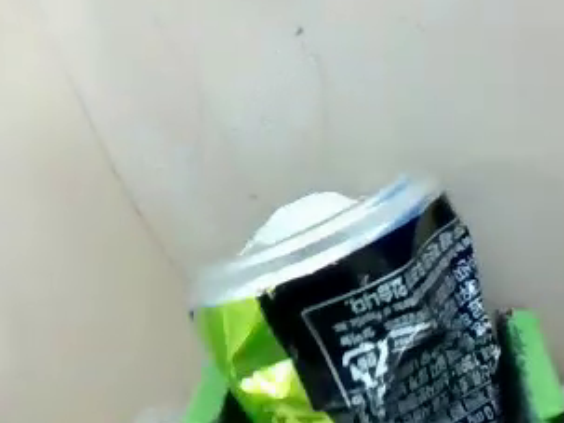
The silver can at pixel (384,388) and the spot at (34,129): which is further from the camera?

The spot at (34,129).

State how much farther from the camera the spot at (399,49) is than the spot at (453,353). Round it.

5 centimetres.

30 centimetres — is the spot at (0,189) closer than that to the camera? Write 1 for yes and 0 for no.

1

How far is the spot at (470,92) away from the spot at (0,36)? Round it.

12 centimetres.

For this image, determine the depth of the spot at (470,92). Round it.

16 centimetres.

How far does the camera sit from the spot at (0,36)? Round it.

17 centimetres.

Between the spot at (453,353) and the spot at (486,150), what's the distance? Round it.

7 centimetres.

